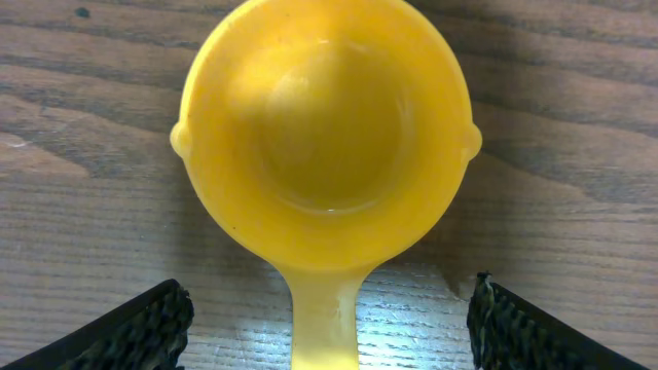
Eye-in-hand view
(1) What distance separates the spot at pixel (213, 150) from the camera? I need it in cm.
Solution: I'd estimate 8 centimeters.
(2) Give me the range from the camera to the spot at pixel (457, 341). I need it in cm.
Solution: Approximately 11 centimeters.
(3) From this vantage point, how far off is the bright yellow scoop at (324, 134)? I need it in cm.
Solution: About 10 centimeters from the camera.
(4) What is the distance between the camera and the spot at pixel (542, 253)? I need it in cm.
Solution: Estimated at 11 centimeters.
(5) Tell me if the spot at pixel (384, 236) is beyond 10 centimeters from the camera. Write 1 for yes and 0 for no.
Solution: 0
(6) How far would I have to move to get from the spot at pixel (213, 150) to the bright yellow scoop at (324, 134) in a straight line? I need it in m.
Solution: Just about 0.03 meters.
